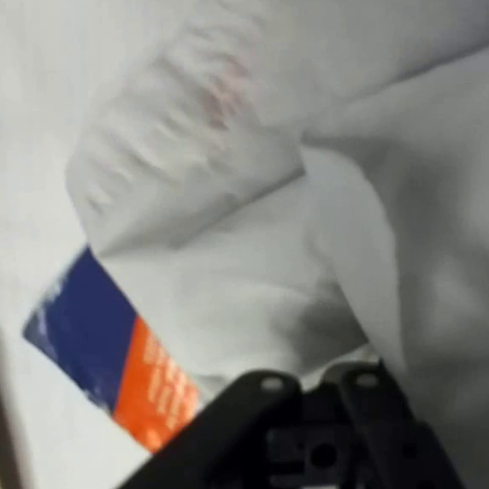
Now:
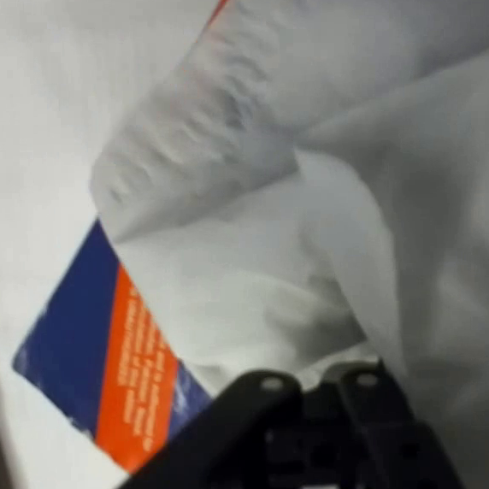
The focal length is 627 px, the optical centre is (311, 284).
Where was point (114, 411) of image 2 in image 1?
[137, 388]
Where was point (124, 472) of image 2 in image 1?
[141, 452]
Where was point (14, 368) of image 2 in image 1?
[25, 336]
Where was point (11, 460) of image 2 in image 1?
[15, 425]
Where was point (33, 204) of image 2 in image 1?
[58, 163]
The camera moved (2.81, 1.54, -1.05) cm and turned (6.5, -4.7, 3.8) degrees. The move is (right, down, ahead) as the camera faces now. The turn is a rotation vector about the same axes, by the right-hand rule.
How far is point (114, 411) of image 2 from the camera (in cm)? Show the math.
In image 1: (137, 388)
Lens distortion: small
Corrected for the turn = (137, 388) rotated by (-6.5, 4.7, -3.8) degrees = (197, 470)
Disparity in x = 197 − 114 = 83 px
Pixels from centre = 197 − 311 = -114 px
Depth = (focal length × move right − pixels from centre × move ahead) / disparity = (627 × 2.81 − (-114) × (-1.05)) / 83 = (1761.87 − 119.7) / 83 = 1642.17 / 83 = 19.8 cm
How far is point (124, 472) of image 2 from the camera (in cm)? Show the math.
In image 1: (141, 452)
Lens distortion: small
Corrected for the turn = (141, 452) rotated by (-6.5, 4.7, -3.8) degrees = (204, 537)
Disparity in x = 204 − 124 = 80 px
Pixels from centre = 204 − 311 = -107 px
Depth = (focal length × move right − pixels from centre × move ahead) / disparity = (627 × 2.81 − (-107) × (-1.05)) / 80 = (1761.87 − 112.35) / 80 = 1649.52 / 80 = 20.6 cm
